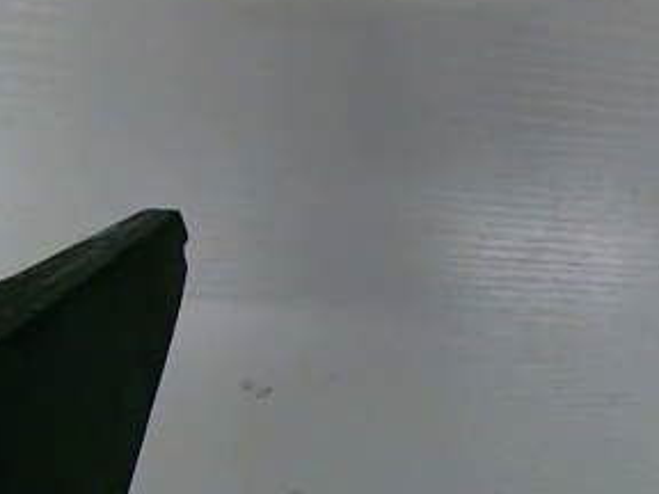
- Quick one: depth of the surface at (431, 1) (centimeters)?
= 22.9
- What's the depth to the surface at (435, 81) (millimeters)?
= 238
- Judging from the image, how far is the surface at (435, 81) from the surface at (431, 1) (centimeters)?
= 2.2
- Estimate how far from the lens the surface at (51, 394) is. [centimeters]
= 11.2
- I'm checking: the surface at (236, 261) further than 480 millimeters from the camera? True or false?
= False
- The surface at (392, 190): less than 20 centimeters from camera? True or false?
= False
